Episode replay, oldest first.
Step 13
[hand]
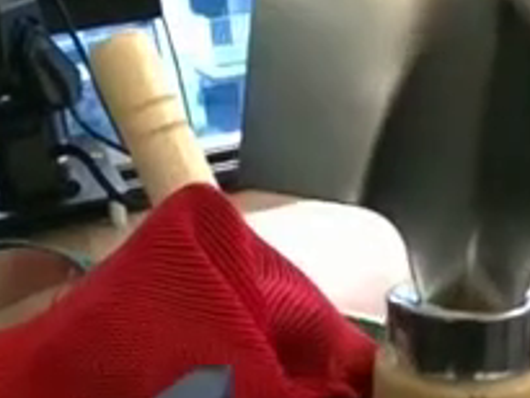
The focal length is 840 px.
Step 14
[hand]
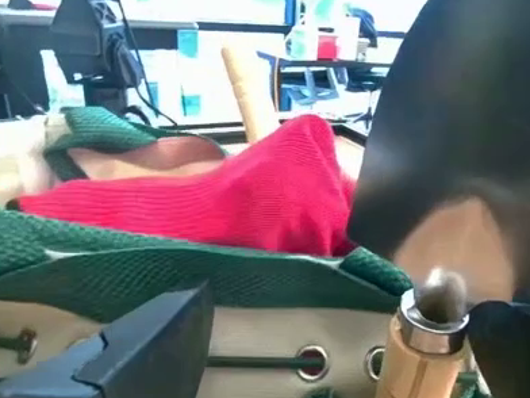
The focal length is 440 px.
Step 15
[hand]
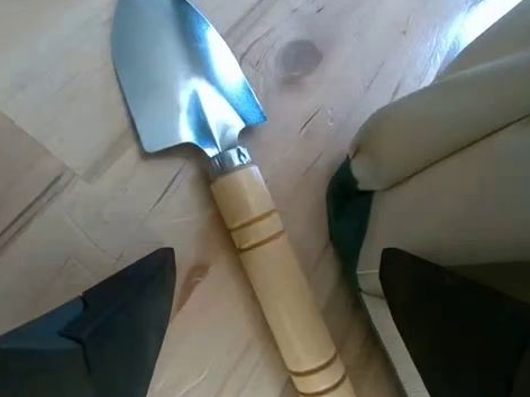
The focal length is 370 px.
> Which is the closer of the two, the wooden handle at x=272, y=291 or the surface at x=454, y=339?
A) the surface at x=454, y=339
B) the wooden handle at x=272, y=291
A) the surface at x=454, y=339
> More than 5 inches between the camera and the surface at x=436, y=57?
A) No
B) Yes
B) Yes
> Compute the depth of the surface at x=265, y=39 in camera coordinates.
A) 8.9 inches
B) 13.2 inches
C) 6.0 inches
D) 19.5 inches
C) 6.0 inches
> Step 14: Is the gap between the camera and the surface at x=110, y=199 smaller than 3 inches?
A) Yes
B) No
B) No
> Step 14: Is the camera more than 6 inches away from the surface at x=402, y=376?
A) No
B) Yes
A) No
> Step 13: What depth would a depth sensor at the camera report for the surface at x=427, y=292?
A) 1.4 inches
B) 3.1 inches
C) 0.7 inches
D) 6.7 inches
B) 3.1 inches
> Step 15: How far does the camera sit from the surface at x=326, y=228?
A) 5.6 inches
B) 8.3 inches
A) 5.6 inches
